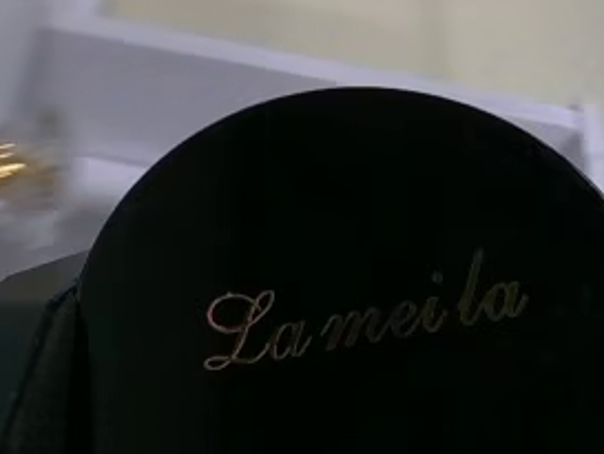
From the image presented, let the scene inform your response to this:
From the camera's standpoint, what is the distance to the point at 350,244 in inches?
3.05

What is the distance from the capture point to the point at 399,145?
0.263ft

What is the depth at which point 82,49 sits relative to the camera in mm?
165

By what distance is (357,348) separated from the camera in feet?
0.25

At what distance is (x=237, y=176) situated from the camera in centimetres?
8.0

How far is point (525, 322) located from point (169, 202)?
33mm

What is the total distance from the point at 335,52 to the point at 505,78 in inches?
2.02

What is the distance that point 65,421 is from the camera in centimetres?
7.4

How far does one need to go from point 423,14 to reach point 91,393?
22.3 centimetres

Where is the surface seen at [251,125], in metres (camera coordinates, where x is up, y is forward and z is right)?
(0.010, 0.081, -0.005)

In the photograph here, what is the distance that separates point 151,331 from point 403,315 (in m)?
0.02

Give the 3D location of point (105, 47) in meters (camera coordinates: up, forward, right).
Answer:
(0.034, 0.164, -0.038)

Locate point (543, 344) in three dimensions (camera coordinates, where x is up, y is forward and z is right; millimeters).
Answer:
(-10, 75, 20)

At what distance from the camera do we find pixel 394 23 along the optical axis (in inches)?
10.68

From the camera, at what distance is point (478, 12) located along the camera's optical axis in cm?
27.7

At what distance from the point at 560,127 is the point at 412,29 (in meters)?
0.10

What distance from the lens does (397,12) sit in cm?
27.4
